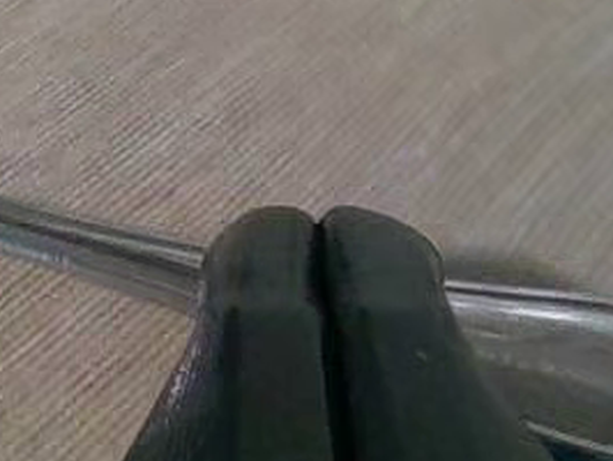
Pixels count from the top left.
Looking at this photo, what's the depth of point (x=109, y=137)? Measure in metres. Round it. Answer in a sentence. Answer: The z-distance from the camera to point (x=109, y=137) is 0.13 metres.
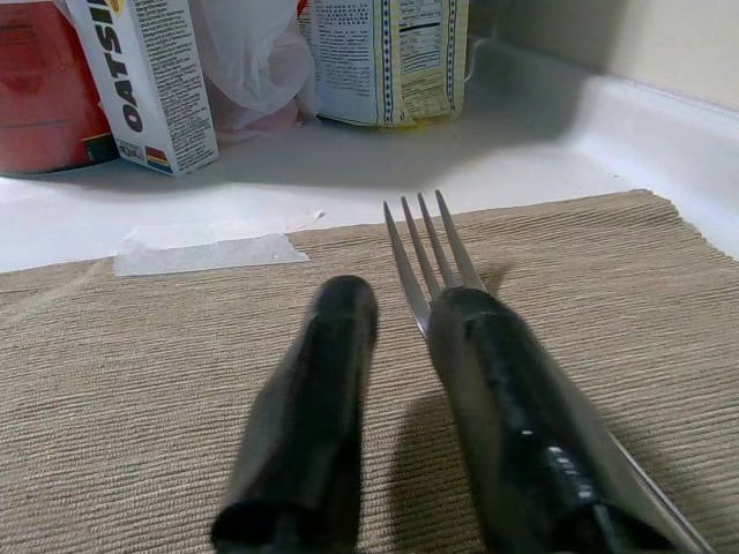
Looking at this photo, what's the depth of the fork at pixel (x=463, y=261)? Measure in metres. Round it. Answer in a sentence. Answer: The z-distance from the camera to the fork at pixel (x=463, y=261) is 0.16 metres.
